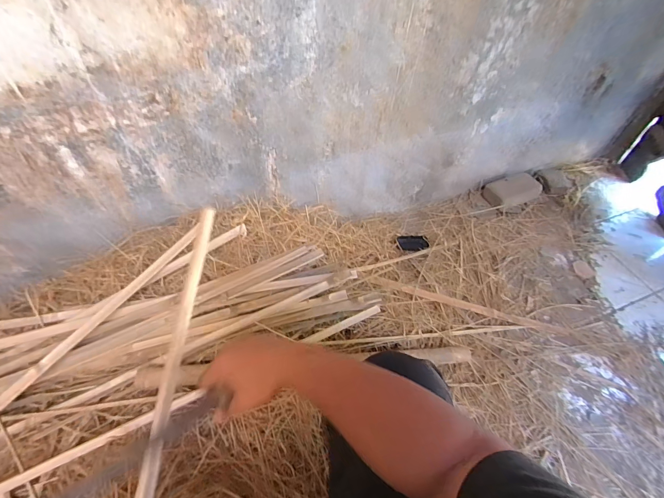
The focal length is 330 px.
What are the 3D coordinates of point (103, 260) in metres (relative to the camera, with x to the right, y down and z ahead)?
(-0.590, 0.029, 0.848)

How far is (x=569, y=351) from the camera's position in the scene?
89.2 cm

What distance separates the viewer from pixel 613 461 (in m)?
0.733

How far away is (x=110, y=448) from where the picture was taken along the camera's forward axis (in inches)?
26.26

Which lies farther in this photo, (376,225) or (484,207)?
(484,207)

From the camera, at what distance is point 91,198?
757 millimetres

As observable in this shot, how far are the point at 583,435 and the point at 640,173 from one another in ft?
3.273

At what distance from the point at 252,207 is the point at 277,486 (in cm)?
63.2

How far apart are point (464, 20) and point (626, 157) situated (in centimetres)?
98.0

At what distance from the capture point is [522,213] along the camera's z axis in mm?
1200

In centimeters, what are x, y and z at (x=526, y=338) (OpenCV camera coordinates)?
(54.5, 25.1, 92.0)

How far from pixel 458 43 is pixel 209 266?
0.823 meters

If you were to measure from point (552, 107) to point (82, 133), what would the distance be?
4.125 ft

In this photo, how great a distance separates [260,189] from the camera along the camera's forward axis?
0.914 meters

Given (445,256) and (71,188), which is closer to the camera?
(71,188)

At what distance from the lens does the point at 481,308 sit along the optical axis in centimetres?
96.0

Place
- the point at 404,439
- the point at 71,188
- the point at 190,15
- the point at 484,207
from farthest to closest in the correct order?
the point at 484,207, the point at 71,188, the point at 190,15, the point at 404,439

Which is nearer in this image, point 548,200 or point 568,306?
point 568,306

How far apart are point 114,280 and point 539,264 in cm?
126.5

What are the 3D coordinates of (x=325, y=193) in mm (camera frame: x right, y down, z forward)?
(-21, -172, 1005)

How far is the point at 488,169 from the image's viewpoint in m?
1.197

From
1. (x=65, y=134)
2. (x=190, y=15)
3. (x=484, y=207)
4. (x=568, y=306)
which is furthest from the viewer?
(x=484, y=207)

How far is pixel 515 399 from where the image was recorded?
2.671 feet
